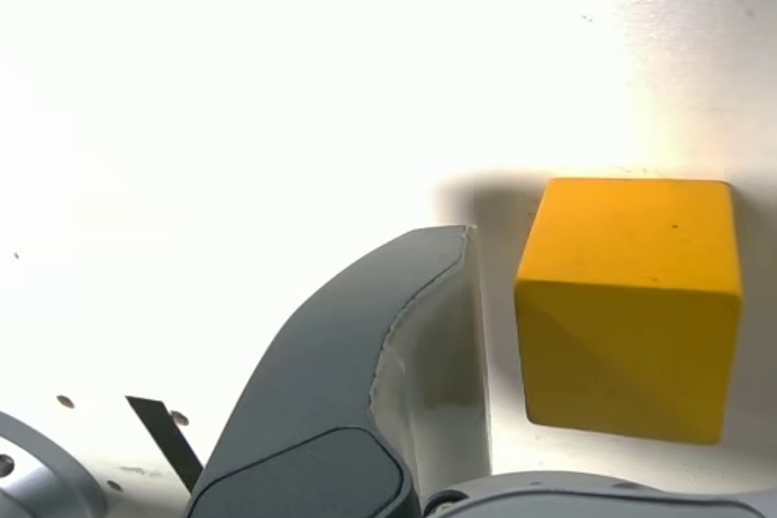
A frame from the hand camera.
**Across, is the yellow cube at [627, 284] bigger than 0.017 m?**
Yes

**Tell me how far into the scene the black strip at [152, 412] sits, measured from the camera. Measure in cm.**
26.1 cm

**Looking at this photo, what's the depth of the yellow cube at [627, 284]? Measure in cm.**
10.1 cm

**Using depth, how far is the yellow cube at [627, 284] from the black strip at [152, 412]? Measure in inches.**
9.2 in

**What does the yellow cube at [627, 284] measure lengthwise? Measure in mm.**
54 mm

